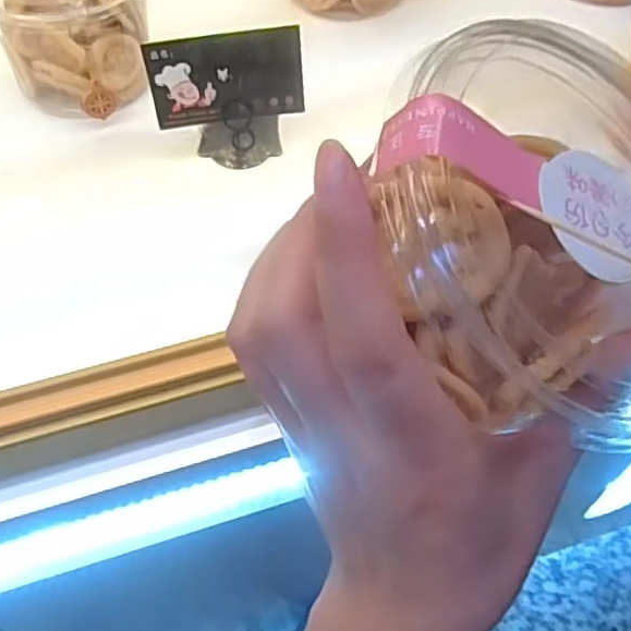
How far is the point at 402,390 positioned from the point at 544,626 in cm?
83.0

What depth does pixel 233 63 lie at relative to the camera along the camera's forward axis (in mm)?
400

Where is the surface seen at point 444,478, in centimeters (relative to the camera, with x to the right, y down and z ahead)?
(3.3, 4.3, 19.1)

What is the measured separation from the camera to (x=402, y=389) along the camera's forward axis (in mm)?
176

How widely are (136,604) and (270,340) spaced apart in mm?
777

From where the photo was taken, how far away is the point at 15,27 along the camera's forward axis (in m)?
0.43

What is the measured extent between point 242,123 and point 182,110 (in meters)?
0.04

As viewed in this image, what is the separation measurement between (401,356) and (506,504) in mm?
71

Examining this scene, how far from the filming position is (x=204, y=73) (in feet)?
1.32

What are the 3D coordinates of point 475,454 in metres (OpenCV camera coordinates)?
(0.042, 0.037, 0.193)

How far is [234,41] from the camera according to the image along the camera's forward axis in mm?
390

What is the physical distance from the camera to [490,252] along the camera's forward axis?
0.19 meters

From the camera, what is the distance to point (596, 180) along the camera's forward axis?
0.20m

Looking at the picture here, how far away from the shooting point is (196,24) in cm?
56.3

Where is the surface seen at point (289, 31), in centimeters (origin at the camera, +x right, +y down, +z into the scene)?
(-1.5, -15.6, 38.8)

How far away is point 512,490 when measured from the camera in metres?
0.21

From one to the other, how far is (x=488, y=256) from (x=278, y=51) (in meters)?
0.25
